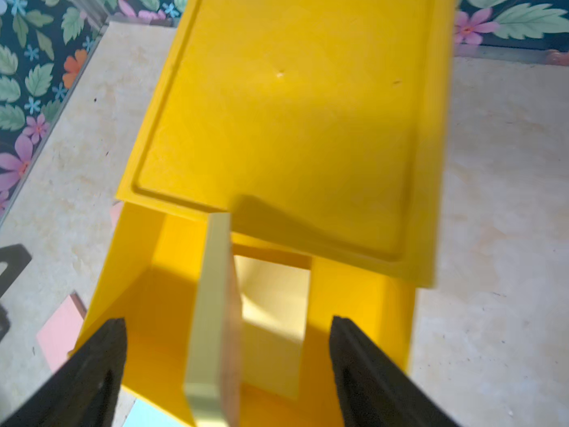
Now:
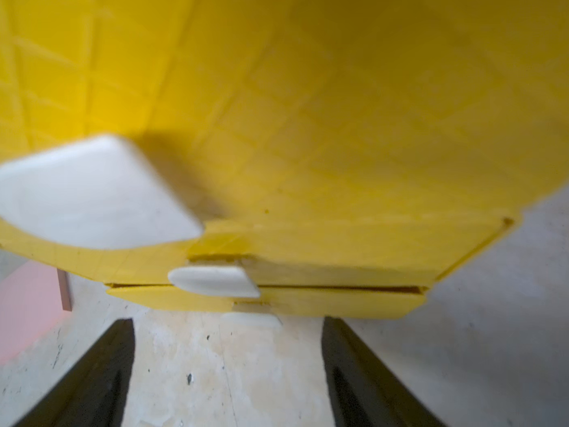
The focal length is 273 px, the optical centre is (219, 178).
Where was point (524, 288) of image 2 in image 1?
[441, 267]
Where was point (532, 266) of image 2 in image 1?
[451, 255]
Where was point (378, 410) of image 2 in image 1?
on the gripper
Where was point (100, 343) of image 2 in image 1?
on the gripper
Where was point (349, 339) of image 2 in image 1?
on the gripper
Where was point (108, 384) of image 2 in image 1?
on the gripper
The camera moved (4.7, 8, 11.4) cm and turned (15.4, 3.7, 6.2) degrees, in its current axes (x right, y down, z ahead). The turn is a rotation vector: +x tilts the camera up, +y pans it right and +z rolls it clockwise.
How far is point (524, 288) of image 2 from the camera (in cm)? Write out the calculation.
Same point in image 1: (441, 267)
Lens distortion: small, but non-square pixels can throw off triangulation
Depth: about 17.0 cm
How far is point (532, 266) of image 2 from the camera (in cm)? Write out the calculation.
Same point in image 1: (451, 255)
Lens distortion: small
With the camera's turn undone = (451, 255) rotated by (-15.4, -3.7, -6.2) degrees = (455, 308)
Parallax in x = 455 - 532 = -77 px
Pixels from centre = 455 - 219 = 236 px
Depth = (focal length * move right - pixels from centre * move ahead) / parallax = (273 * 4.7 - 236 * 11.4) / (-77) = (1283.1 - 2690.4) / (-77) = -1407.3 / (-77) = 18.3 cm
